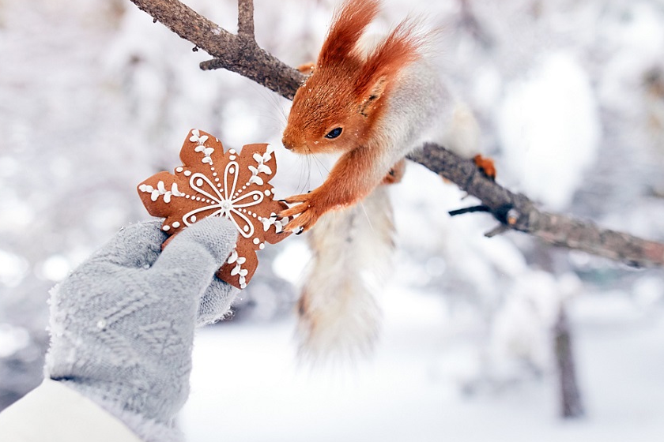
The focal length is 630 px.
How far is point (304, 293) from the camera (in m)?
0.60
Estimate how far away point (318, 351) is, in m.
0.59
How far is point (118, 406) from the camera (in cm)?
32.1
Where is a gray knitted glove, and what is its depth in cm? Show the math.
Pixel: (139, 324)
Endpoints: (108, 410), (208, 218)
Apparent span = sqrt((208 - 108)^2 + (410 - 218)^2) = 216 px
Real span: about 11.7 cm
Depth = focal length * real span / apparent span = 630 * 11.7 / 216 = 34.1 cm
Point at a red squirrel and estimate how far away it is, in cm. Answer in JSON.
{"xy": [369, 157], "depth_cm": 41.3}
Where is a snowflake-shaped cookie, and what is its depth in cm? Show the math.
Pixel: (221, 197)
Endpoints: (179, 156), (277, 241)
Apparent span = sqrt((277 - 179)^2 + (241 - 156)^2) = 130 px
Real span: about 8.7 cm
Depth = focal length * real span / apparent span = 630 * 8.7 / 130 = 42.2 cm
